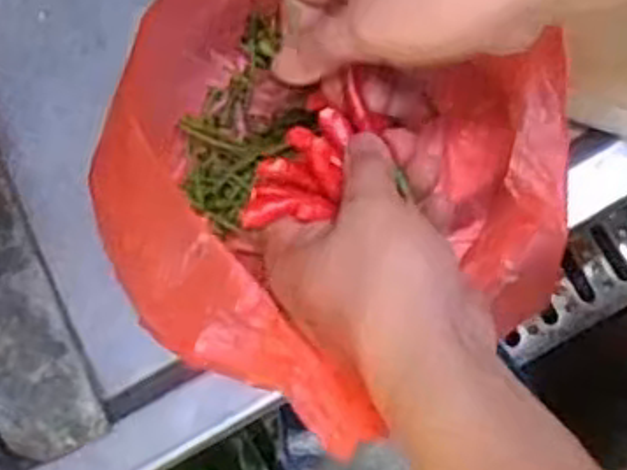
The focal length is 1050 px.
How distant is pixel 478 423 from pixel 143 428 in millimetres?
239

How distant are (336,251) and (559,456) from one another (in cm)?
11.5

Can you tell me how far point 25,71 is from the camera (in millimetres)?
615

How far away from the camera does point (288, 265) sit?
42.5cm

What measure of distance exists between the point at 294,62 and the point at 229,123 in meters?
0.132

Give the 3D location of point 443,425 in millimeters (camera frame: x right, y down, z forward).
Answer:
(46, 67, 371)

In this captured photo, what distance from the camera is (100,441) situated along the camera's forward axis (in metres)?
0.555

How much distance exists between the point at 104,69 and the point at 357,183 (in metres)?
0.240

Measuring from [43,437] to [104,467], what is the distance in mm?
35

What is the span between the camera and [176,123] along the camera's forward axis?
0.582m

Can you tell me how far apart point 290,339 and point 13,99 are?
0.991ft

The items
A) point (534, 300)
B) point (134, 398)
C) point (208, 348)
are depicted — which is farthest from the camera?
point (134, 398)

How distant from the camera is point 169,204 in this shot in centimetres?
40.3

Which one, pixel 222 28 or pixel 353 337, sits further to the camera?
pixel 222 28

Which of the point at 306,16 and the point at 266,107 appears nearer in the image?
the point at 306,16

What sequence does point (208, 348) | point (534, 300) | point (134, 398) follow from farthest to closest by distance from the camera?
point (134, 398) > point (534, 300) > point (208, 348)

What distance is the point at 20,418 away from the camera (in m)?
0.541

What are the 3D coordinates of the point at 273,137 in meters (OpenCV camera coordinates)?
(-0.022, -0.054, 0.576)

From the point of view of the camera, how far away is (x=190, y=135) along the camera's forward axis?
0.590 m

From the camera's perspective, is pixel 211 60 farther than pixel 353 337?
Yes

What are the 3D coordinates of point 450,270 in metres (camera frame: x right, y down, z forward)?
(0.054, 0.014, 0.408)

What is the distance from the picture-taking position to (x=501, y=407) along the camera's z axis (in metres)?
0.380

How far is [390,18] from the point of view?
419mm
